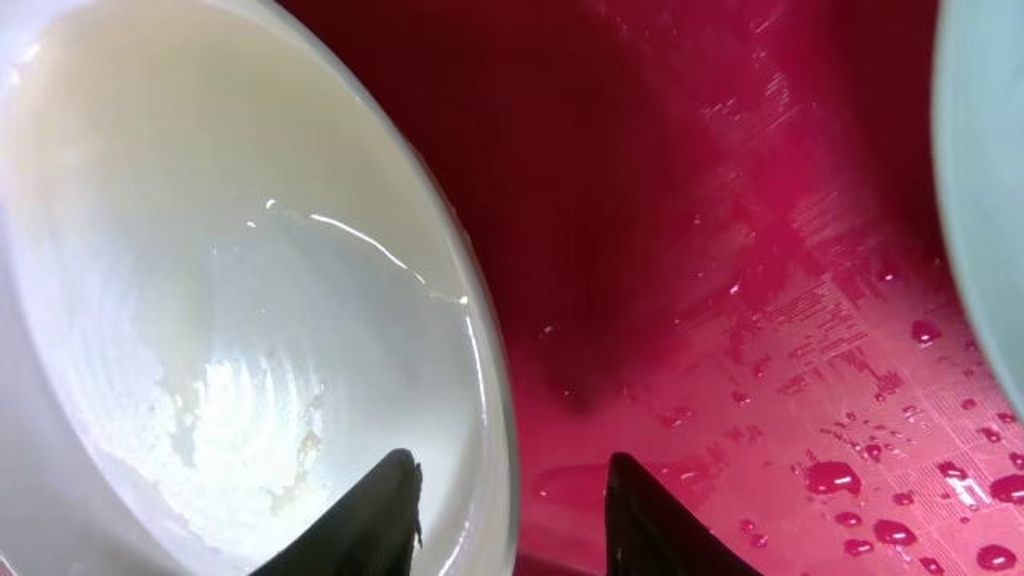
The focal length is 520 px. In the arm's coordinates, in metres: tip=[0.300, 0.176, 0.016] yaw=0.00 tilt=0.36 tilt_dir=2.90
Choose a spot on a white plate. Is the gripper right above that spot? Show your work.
White plate: pixel (250, 303)
Going straight down, the gripper lands at: (541, 413)
Gap right in the image ≈ -0.066 m
Gap up in the image ≈ 0.021 m
Image right, in the arm's axes = (cos(yaw), sin(yaw)) = (cos(0.00), sin(0.00)) = (1.000, 0.000)
Image up, in the arm's axes = (-sin(yaw), cos(yaw)) = (0.000, 1.000)
Move = gap right × image right + gap up × image up = -0.066 × (1.000, 0.000) + 0.021 × (0.000, 1.000) = (-0.066, 0.021) m
Target = tip + move = (0.300, 0.176) + (-0.066, 0.021) = (0.234, 0.197) m
Distance to move = √((-0.066)² + 0.021²) = 0.069 m
Lined up (within 0.02 m)? 0.069 ≥ 0.02, so no
